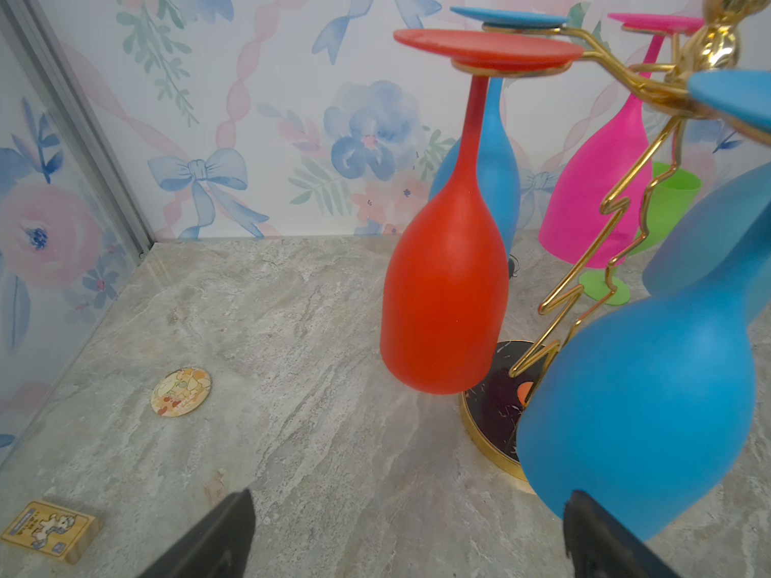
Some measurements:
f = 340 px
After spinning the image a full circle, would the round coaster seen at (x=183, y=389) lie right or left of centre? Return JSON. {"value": "left"}
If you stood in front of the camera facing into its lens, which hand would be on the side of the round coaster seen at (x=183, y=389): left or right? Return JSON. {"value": "right"}
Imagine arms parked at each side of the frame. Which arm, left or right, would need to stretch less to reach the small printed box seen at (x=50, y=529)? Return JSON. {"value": "left"}
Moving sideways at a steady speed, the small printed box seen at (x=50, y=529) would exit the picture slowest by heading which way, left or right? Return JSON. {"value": "right"}
